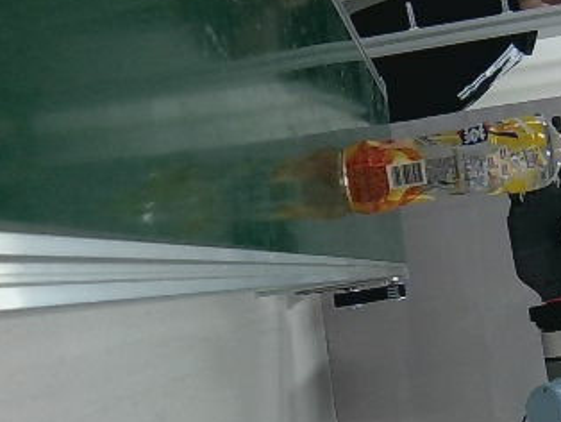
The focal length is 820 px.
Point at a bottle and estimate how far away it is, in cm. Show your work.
Pixel: (510, 156)
Opposite edges: (463, 129), (472, 192)
Size in pixels = √((472 - 463)² + (192 - 129)²) = 64 px
True size ≈ 6.1 cm
Depth = focal length × true size / size in pixels = 820 × 6.1 / 64 = 78.2 cm
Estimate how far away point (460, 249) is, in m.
1.53
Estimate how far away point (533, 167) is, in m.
0.83
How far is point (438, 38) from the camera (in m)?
1.51
